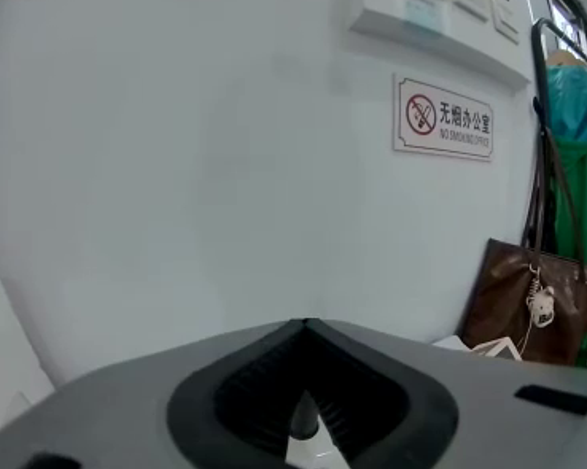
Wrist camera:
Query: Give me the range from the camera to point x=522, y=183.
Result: roughly 407mm
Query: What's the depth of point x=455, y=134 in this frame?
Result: roughly 342mm
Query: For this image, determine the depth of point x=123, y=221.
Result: roughly 261mm
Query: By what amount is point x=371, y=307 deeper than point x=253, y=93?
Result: roughly 132mm
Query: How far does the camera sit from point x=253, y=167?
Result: roughly 284mm
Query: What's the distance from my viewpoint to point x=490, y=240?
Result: roughly 421mm
